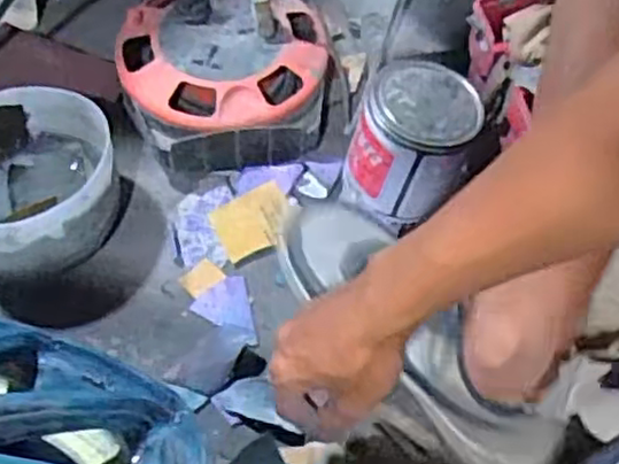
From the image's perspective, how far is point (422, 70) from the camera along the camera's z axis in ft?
2.320

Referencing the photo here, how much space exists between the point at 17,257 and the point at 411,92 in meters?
0.360

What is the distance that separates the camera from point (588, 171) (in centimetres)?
34.1

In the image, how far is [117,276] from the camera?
0.730 metres

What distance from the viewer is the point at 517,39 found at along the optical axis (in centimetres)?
72.1

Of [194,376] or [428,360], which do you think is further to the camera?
[194,376]

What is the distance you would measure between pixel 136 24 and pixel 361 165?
0.253 metres

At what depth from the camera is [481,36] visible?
69.9 centimetres

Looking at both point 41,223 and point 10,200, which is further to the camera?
point 10,200

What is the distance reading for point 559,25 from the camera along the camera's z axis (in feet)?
1.433

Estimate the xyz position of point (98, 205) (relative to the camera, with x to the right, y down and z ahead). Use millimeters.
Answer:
(-179, -23, 675)

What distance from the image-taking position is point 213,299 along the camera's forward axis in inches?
28.04

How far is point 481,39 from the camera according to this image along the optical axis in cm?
69.7

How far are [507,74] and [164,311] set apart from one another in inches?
14.29

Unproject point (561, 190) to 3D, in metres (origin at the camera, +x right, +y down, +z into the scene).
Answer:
(0.112, -0.019, 0.352)

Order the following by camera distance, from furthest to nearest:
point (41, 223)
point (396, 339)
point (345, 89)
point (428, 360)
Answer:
point (345, 89) → point (41, 223) → point (428, 360) → point (396, 339)

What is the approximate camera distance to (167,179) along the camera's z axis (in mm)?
774

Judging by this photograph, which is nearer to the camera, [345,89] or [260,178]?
[260,178]

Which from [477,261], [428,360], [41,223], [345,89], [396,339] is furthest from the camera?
[345,89]

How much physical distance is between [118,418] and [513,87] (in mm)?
426

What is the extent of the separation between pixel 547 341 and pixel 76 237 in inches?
15.17

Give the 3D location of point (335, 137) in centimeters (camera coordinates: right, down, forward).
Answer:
(2.8, -9.9, 83.4)

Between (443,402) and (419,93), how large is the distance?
26.8 cm
